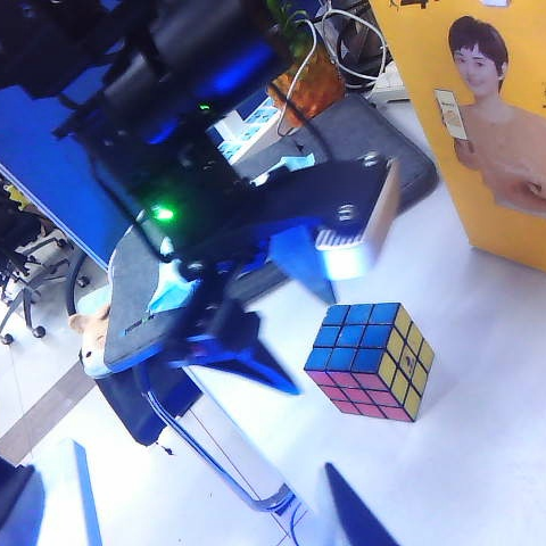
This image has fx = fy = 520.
Operator: Find the left/right offset of the cube seen at (371,358) relative to the tips of the gripper. Measure in centimetres. Count left as positive.
Robot: -9.5
Operator: If the hand keeps moving straight where it points, how far until the fingertips are level with the cube seen at (371,358)? Measure in centimetres.
Robot: 19.1
